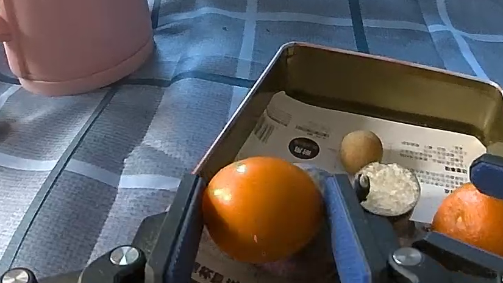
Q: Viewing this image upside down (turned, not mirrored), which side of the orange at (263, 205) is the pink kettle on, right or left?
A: right
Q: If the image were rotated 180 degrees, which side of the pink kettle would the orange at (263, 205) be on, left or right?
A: left
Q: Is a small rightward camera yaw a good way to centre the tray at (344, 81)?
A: yes
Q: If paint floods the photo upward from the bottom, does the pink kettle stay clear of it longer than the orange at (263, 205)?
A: yes
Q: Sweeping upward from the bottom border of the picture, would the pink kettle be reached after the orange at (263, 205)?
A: yes
